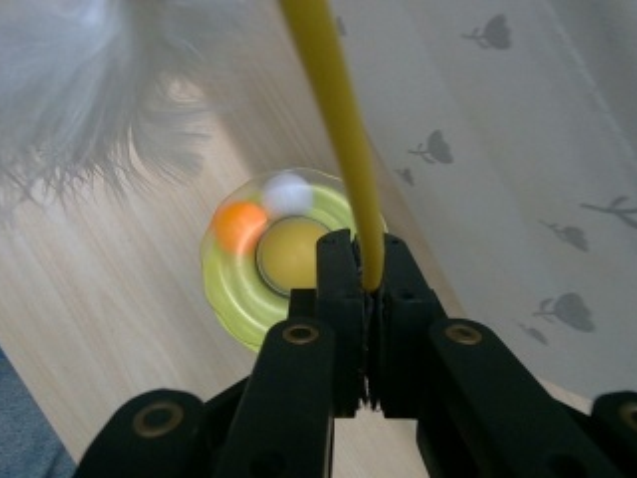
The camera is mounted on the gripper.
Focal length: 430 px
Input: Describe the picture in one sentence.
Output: A black gripper holds a yellow stick above a pale wooden surface with a round green dish holding orange and white balls, near something white and feathery and a pale fabric with a grey plant print.
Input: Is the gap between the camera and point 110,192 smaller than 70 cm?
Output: yes
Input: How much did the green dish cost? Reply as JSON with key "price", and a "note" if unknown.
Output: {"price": null, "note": "The photo can't show what the dish cost."}
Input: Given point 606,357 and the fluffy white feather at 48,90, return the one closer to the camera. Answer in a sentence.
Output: Comparing point 606,357 and the fluffy white feather at 48,90, the smaller distance from the camera belongs to point 606,357.
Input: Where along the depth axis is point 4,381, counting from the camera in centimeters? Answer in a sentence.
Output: The camera sees point 4,381 at a depth of 29.4 cm.
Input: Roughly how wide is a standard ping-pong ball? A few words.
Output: About 4 centimetres
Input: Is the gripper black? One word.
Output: Yes
